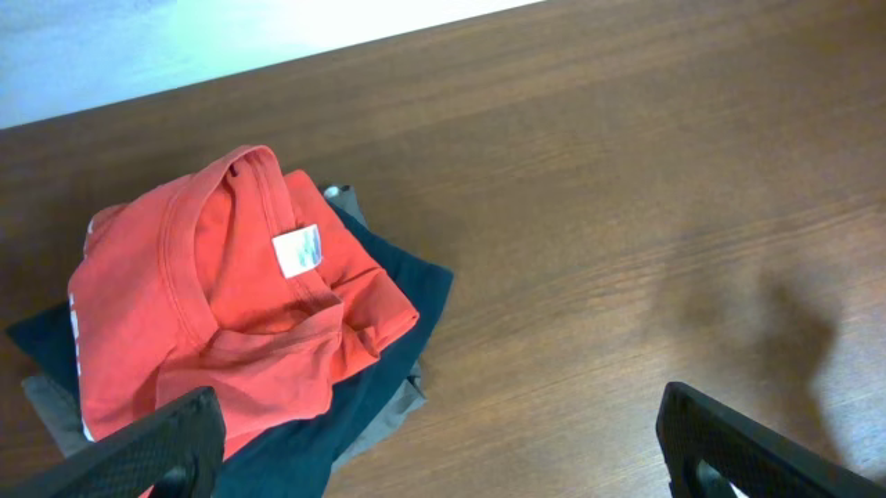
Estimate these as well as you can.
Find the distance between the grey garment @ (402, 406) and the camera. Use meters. ~0.429 m.
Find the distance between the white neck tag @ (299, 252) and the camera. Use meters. ~0.360 m.
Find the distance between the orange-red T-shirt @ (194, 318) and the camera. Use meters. ~0.325 m.
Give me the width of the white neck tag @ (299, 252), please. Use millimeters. ~35 mm.
